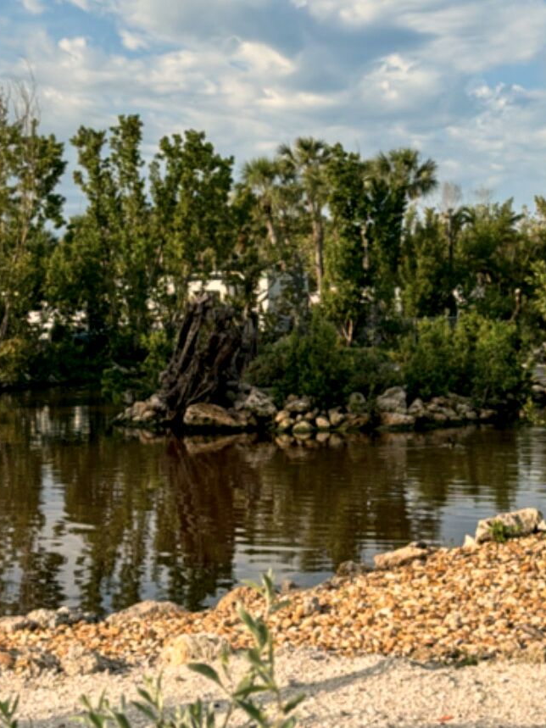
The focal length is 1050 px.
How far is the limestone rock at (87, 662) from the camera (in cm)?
644.1
